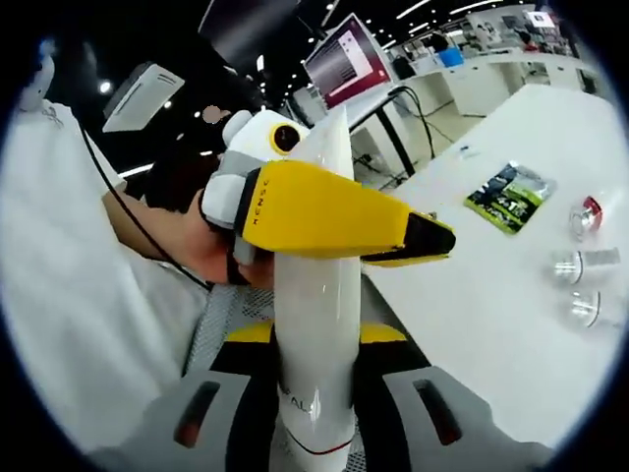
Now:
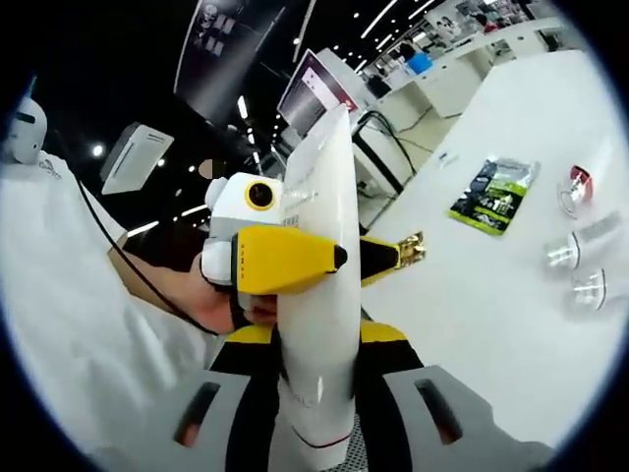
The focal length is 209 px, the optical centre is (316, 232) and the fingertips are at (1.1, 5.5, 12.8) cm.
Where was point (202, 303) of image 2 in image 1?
[195, 249]
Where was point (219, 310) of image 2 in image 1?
[214, 259]
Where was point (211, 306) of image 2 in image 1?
[205, 253]
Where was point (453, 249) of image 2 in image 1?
[465, 236]
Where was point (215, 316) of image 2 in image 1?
[208, 265]
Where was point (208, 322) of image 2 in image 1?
[200, 271]
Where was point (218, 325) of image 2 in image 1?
[211, 277]
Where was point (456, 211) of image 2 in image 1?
[472, 202]
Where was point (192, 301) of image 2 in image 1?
[184, 246]
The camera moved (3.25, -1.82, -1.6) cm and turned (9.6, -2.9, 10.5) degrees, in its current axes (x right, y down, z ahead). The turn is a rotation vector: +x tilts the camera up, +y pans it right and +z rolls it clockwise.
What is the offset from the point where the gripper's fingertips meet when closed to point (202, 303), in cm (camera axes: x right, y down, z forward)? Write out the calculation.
Same point in image 1: (195, 249)
Lens distortion: too large to triangulate
Depth by eye ≈ 18.7 cm
Right of the camera ≈ -11.9 cm
Down from the camera ≈ 7.4 cm
Offset = (right, down, depth) − fingertips = (-11.9, 7.4, 18.7) − (1.1, 5.5, 12.8) = (-13.0, 1.9, 5.9) cm
Between the fingers? no
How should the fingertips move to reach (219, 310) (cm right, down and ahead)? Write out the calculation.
Same point in image 1: (214, 259)
Lens distortion: too large to triangulate
Depth by eye ≈ 19.1 cm
Right of the camera ≈ -10.1 cm
Down from the camera ≈ 8.1 cm
Offset = (right, down, depth) − fingertips = (-10.1, 8.1, 19.1) − (1.1, 5.5, 12.8) = (-11.2, 2.6, 6.3) cm
Between the fingers? no
